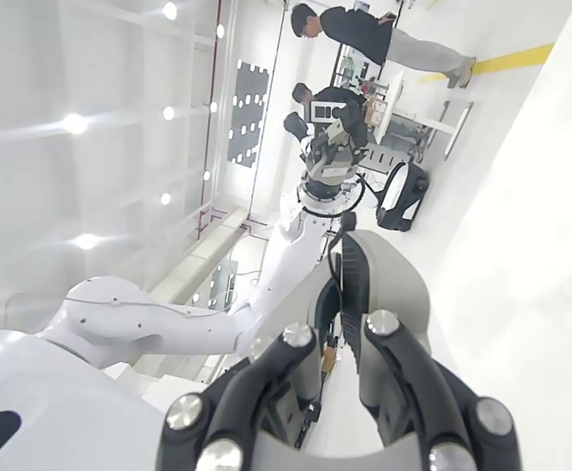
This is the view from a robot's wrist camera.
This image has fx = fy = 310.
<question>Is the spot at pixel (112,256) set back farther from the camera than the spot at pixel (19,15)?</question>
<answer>Yes.</answer>
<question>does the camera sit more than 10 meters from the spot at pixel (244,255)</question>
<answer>No.</answer>
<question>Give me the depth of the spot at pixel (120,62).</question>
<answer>Roughly 5.01 meters.</answer>
